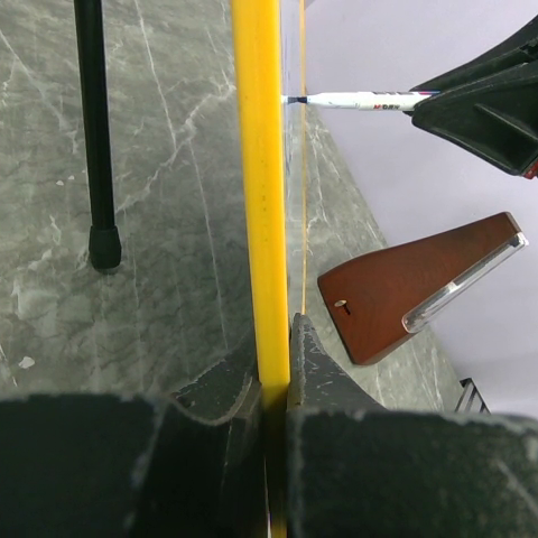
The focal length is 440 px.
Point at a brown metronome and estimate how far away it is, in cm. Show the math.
Position in the image: (381, 296)
Edge pixels: (335, 325), (522, 232)
Size in pixels = sqrt((522 - 335)^2 + (325 - 232)^2) = 209 px
Actual size: about 20.1 cm
Distance from the camera = focal length * actual size / size in pixels = 440 * 20.1 / 209 = 42.3 cm
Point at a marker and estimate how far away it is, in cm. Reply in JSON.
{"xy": [404, 101], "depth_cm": 24.0}
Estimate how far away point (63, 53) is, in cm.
33.4
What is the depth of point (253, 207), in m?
0.073
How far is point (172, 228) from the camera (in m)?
0.342
